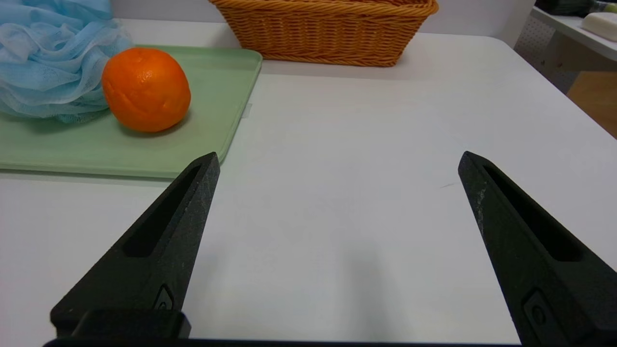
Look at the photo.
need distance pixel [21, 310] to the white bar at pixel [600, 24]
Best guess: 89.1cm.
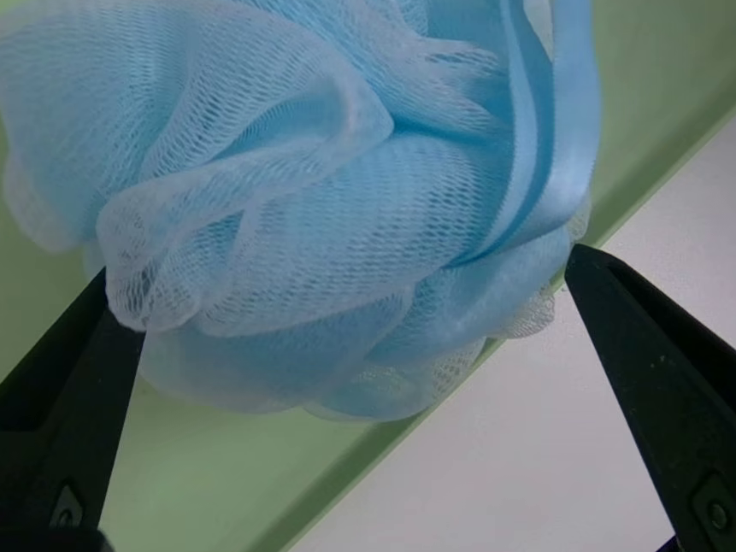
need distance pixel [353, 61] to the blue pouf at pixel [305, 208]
Best guess: 2.4cm.
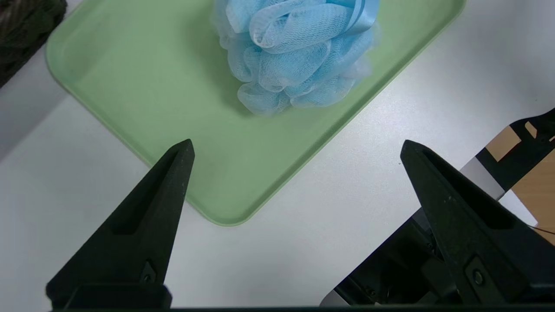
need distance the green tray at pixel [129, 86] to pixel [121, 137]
Best guess: 5.4cm.
